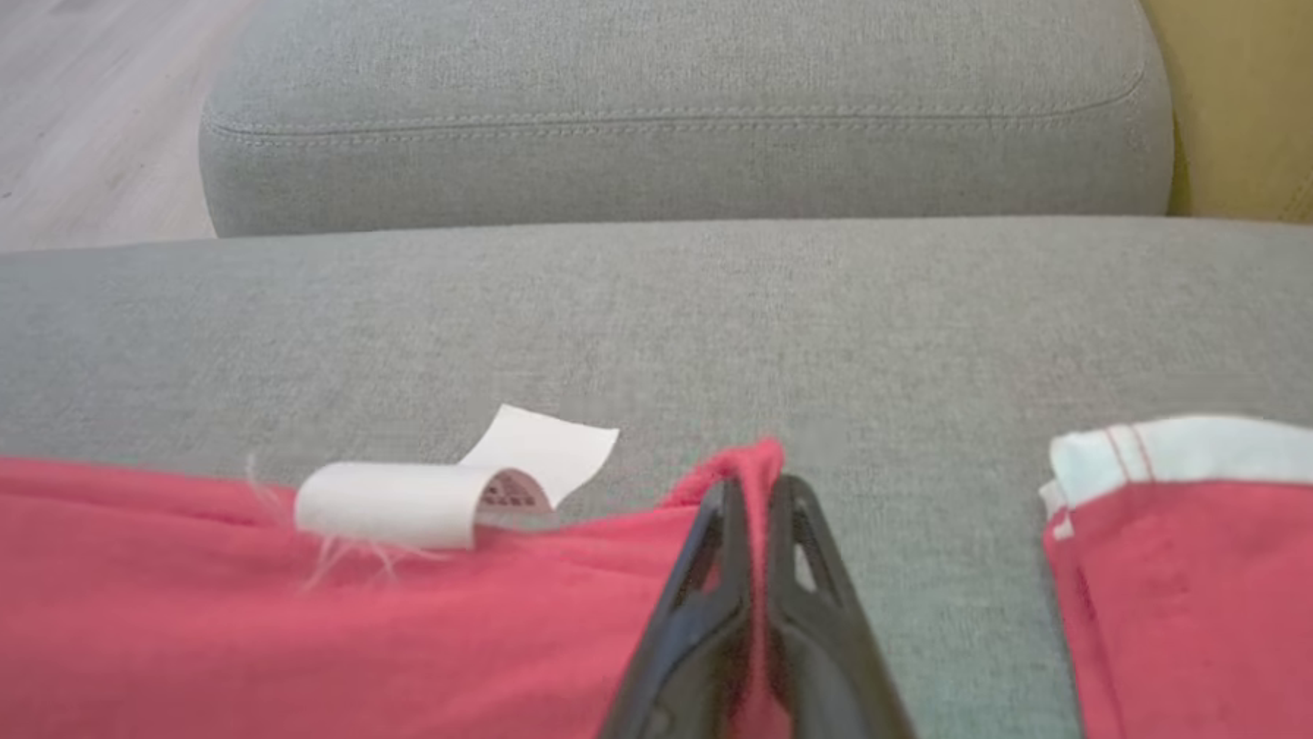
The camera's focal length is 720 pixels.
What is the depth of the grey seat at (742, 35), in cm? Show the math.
Actual size ≈ 49.1 cm
Endpoints: (237, 47), (1148, 26)
Size in pixels = √((1148 − 237)² + (47 − 26)²) = 911 px
Depth = focal length × actual size ÷ size in pixels = 720 × 49.1 ÷ 911 = 38.8 cm
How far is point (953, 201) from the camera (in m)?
0.356
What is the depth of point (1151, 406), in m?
0.192
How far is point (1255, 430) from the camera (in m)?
0.140
